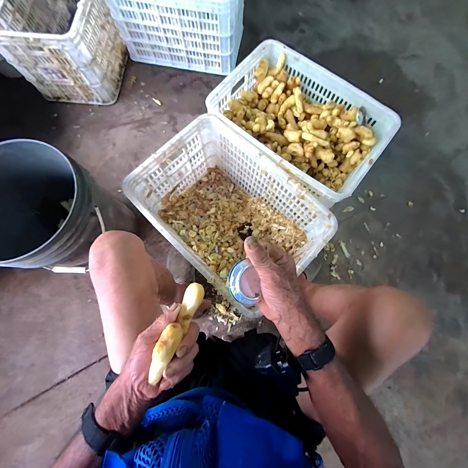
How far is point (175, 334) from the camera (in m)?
0.30
